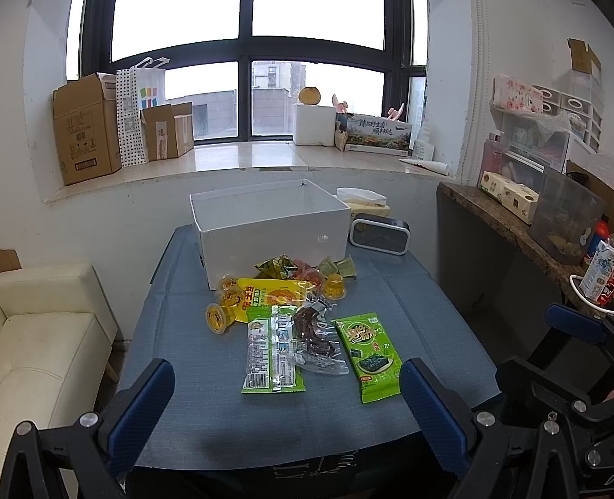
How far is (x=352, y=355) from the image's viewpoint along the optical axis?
1.125ft

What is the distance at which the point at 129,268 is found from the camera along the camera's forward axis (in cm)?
78.2

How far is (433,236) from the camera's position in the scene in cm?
97.2

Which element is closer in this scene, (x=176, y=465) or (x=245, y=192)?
(x=176, y=465)

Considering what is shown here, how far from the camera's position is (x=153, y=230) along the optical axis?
0.74m

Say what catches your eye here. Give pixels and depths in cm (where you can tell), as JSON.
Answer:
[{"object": "cream sofa", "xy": [26, 356]}, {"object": "small clock", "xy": [379, 236], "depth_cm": 60.5}, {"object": "open white box", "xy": [269, 230], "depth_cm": 45.9}, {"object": "cluttered counter", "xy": [505, 219], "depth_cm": 62.1}, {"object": "yellow bag", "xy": [273, 300], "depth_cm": 42.0}, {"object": "blue tablecloth", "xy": [213, 399], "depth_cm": 28.6}]

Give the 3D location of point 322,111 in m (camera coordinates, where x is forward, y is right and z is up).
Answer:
(1.012, 0.068, 0.561)

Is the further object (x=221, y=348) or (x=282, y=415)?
(x=221, y=348)

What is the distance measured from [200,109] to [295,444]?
1299 millimetres

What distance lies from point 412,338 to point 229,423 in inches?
11.59

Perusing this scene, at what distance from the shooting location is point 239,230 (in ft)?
1.43

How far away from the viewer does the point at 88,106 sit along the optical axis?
607mm

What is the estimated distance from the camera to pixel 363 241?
62.3 centimetres

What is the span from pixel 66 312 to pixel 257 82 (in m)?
1.24

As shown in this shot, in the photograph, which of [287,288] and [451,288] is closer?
[287,288]

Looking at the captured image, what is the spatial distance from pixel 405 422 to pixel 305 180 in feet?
1.84

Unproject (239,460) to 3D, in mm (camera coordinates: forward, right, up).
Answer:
(222, -70, -224)

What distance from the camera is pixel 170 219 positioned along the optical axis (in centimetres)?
74.1
